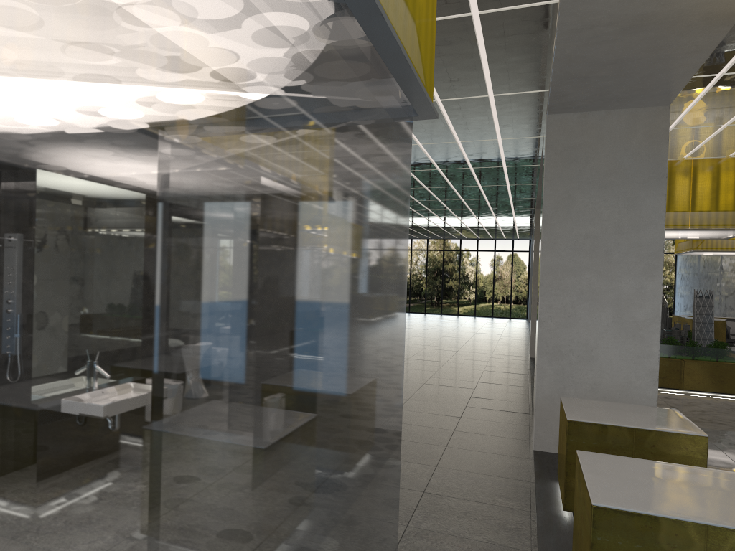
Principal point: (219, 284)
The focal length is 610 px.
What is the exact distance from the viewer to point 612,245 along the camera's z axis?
9.35 metres

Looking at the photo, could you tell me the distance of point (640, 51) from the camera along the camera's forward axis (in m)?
6.99

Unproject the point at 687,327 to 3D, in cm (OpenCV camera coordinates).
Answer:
(1335, 121, 1743)

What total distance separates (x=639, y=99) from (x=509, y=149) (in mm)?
6187

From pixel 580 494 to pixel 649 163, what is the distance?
20.8 feet

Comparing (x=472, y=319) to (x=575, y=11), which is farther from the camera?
(x=472, y=319)

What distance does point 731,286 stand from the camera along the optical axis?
29.7 metres

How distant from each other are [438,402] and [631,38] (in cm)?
861

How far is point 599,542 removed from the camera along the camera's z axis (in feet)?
14.0

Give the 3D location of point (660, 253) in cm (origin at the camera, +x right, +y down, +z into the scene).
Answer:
(655, -46, 908)

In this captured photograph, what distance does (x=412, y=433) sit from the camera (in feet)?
34.8

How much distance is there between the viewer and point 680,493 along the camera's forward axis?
4527 millimetres

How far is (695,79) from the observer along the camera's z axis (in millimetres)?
9426

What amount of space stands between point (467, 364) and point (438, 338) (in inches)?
328

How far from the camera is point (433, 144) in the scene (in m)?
14.6

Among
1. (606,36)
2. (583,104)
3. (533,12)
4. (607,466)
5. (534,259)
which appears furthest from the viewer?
(534,259)

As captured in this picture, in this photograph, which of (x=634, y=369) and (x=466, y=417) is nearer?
(x=634, y=369)

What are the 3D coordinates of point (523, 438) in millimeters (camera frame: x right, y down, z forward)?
(5230, 2645, 10525)

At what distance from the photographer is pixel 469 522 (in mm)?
6784

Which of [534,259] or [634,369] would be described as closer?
[634,369]

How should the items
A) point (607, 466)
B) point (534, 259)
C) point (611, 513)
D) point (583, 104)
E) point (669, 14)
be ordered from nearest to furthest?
point (611, 513)
point (607, 466)
point (669, 14)
point (583, 104)
point (534, 259)

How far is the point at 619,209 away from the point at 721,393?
9.94m

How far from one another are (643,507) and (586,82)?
608cm
